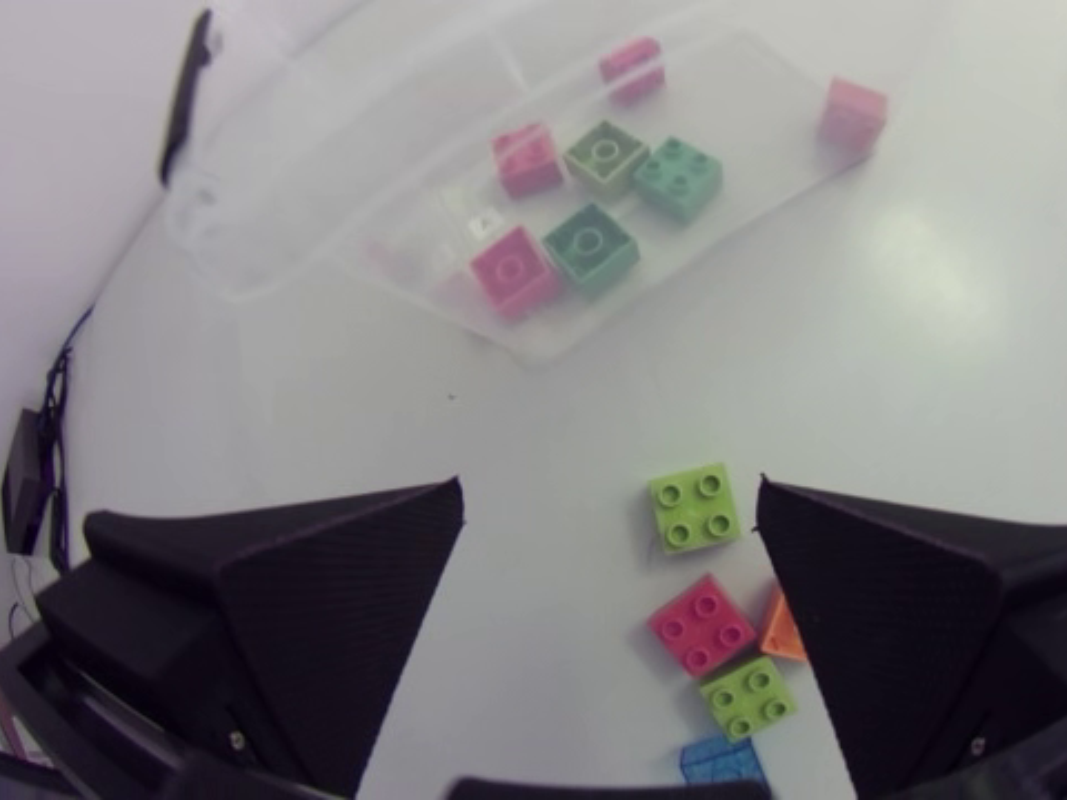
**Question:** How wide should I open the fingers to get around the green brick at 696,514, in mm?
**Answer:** That'd be about 31 mm.

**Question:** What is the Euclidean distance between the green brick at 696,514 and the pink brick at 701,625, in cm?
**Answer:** It comes to 4.5 cm.

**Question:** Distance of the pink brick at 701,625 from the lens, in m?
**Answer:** The depth is 0.176 m.

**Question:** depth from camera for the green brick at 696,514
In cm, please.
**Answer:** I'd estimate 18.9 cm.

